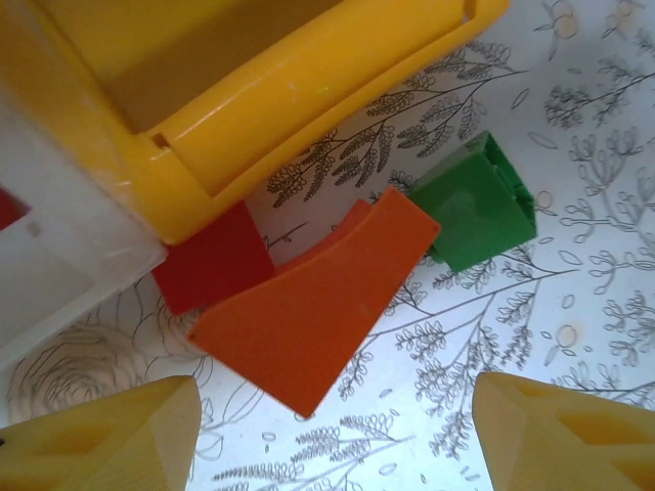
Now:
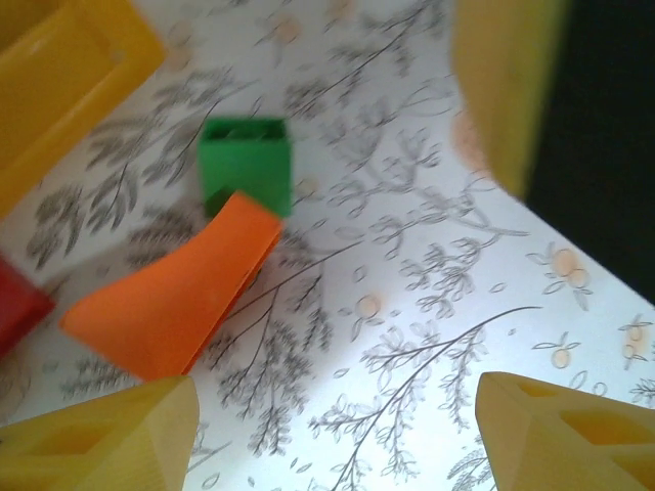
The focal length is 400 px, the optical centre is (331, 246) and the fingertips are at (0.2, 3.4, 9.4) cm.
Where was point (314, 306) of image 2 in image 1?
[522, 321]
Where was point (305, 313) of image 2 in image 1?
[512, 326]
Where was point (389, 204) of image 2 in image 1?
[611, 239]
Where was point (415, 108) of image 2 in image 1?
out of view
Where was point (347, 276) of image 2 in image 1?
[557, 300]
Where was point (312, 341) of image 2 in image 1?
[511, 355]
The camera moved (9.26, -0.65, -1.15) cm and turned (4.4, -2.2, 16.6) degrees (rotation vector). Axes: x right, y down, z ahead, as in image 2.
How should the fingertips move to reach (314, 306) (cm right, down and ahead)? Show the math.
Match in image 1: (522, 321)
Lens distortion: small
Corrected for the turn = (522, 321) rotated by (-4.4, 2.2, -16.6) degrees = (562, 292)
Parallax in x = 562 − 314 = 248 px
Pixels from centre = 562 − 331 = 231 px
Depth = (focal length × move right − pixels from centre × move ahead) ÷ parallax = (400 × 9.26 − 231 × (-1.15)) ÷ 248 = (3704 − (-265.65)) ÷ 248 = 3969.65 ÷ 248 = 16.0 cm
Right of the camera = (x − centre x) × depth ÷ focal length = (314 − 331) × 16.0 ÷ 400 = -0.7 cm
Down from the camera = (y − centre y) × depth ÷ focal length = (306 − 246) × 16.0 ÷ 400 = 2.4 cm
From the fingertips = (right, down, depth) − fingertips = (-0.7, 2.4, 16.0) − (0.2, 3.4, 9.4) = (-0.9, -1.0, 6.6) cm
Would closing now pinch that exact spot? no
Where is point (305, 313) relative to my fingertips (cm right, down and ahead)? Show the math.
Match in image 1: (512, 326)
Lens distortion: small
Corrected for the turn = (512, 326) rotated by (-4.4, 2.2, -16.6) degrees = (554, 300)
Parallax in x = 554 − 305 = 249 px
Pixels from centre = 554 − 331 = 223 px
Depth = (focal length × move right − pixels from centre × move ahead) ÷ parallax = (400 × 9.26 − 223 × (-1.15)) ÷ 249 = (3704 − (-256.45)) ÷ 249 = 3960.45 ÷ 249 = 15.9 cm
Right of the camera = (x − centre x) × depth ÷ focal length = (305 − 331) × 15.9 ÷ 400 = -1.0 cm
Down from the camera = (y − centre y) × depth ÷ focal length = (313 − 246) × 15.9 ÷ 400 = 2.7 cm
From the fingertips = (right, down, depth) − fingertips = (-1.0, 2.7, 15.9) − (0.2, 3.4, 9.4) = (-1.2, -0.7, 6.5) cm
Would closing now pinch that exact spot? no
